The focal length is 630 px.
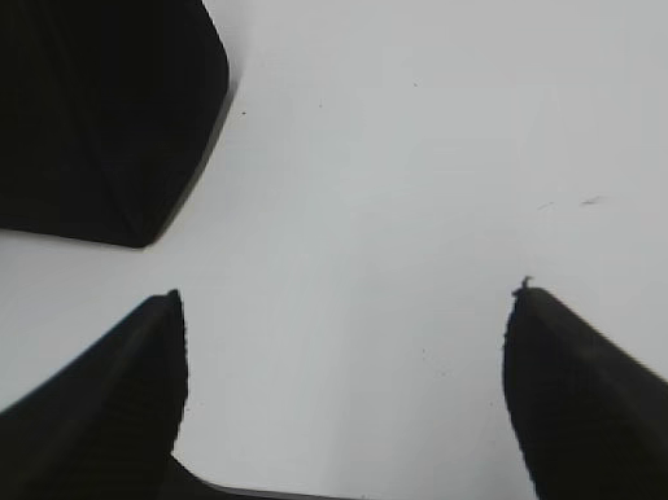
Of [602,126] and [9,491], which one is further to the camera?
[602,126]

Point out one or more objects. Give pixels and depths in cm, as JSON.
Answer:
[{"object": "bag", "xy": [77, 92], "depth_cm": 31.5}]

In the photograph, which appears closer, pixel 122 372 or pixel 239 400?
pixel 122 372

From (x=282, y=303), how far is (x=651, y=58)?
0.311 m

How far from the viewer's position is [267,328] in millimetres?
358

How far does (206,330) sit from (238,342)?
20 mm

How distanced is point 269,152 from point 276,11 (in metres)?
0.146

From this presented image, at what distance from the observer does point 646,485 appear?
7.1cm

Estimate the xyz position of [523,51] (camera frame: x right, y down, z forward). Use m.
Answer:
(0.138, -0.145, 0.453)

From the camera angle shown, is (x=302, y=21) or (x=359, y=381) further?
(x=302, y=21)

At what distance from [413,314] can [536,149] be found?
5.61 inches

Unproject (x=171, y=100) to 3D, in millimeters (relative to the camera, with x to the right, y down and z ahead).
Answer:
(-95, -88, 374)

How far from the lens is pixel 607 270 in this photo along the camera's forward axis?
1.169ft

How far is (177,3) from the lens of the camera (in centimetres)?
36.1

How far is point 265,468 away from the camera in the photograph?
319 millimetres

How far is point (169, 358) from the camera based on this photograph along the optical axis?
0.112 meters

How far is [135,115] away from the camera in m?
0.350

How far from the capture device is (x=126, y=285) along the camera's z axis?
14.99 inches
